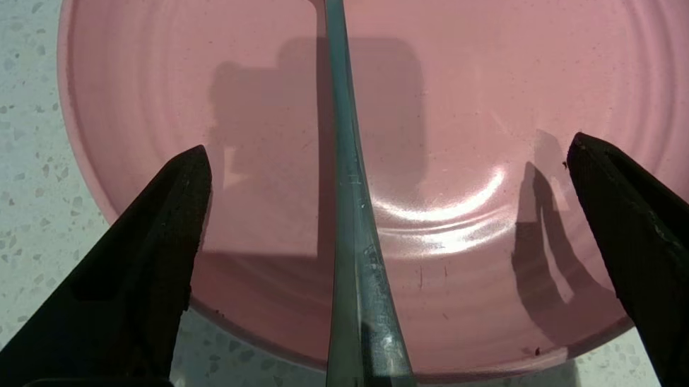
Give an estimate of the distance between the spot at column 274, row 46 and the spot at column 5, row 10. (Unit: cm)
9.8 cm
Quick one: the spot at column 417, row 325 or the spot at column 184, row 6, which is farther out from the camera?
the spot at column 184, row 6
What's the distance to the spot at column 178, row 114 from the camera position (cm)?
14.3 cm
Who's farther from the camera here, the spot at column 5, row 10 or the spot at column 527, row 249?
the spot at column 5, row 10
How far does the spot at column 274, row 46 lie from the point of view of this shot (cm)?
15.1 cm
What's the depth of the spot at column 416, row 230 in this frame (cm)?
13.7 cm
